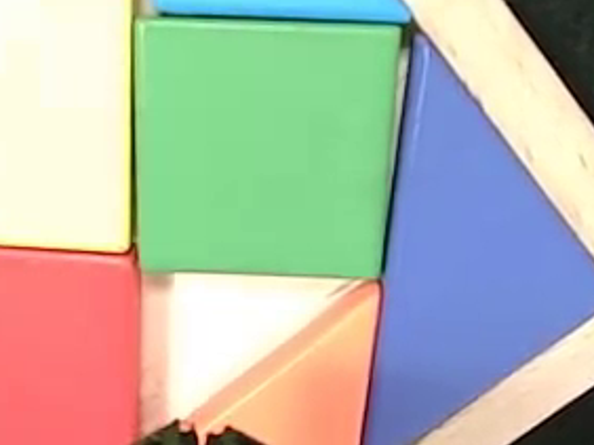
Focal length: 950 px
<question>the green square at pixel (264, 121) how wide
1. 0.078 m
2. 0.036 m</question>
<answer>2.</answer>
